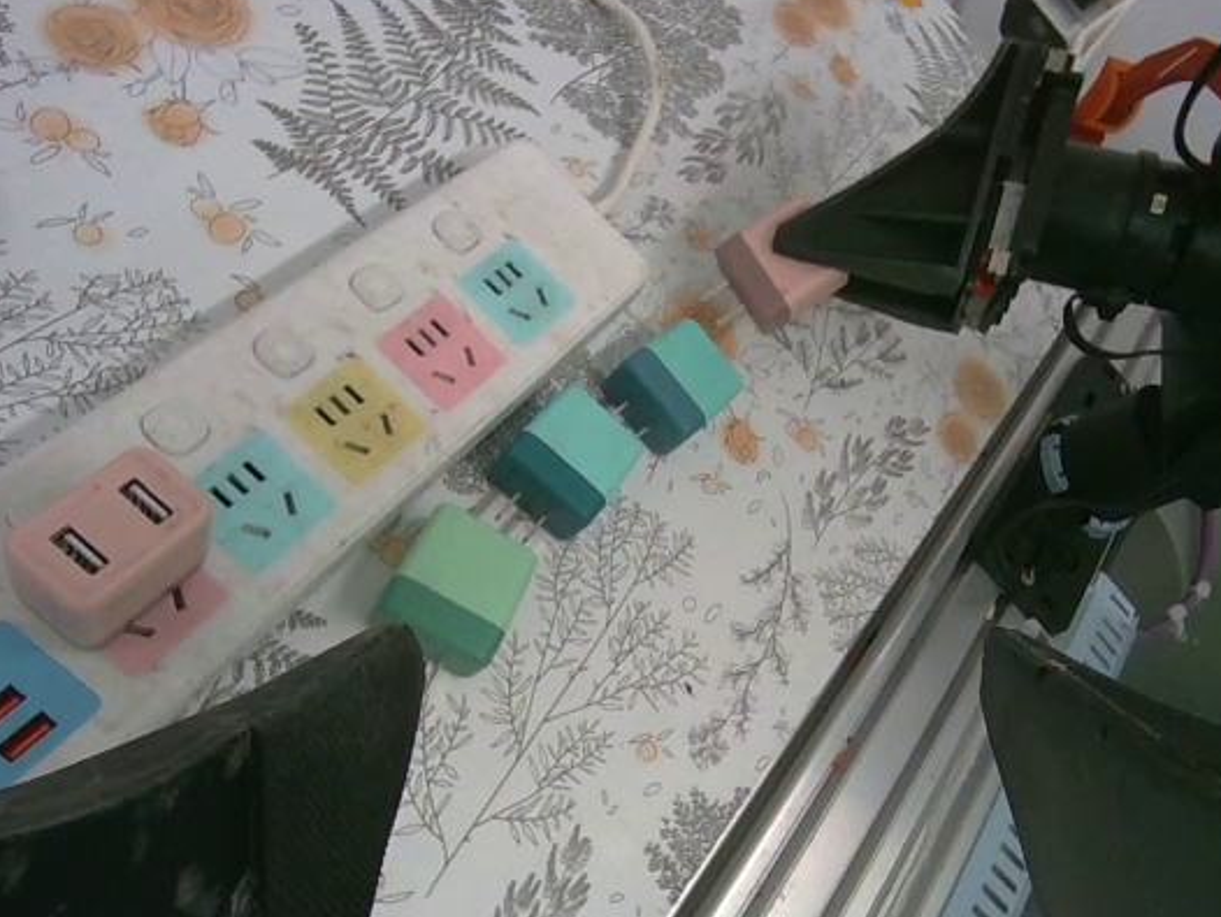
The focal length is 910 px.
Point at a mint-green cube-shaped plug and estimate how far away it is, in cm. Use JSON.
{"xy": [458, 586], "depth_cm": 30.0}
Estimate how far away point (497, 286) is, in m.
0.340
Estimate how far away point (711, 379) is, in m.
0.381
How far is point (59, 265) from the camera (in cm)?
29.5
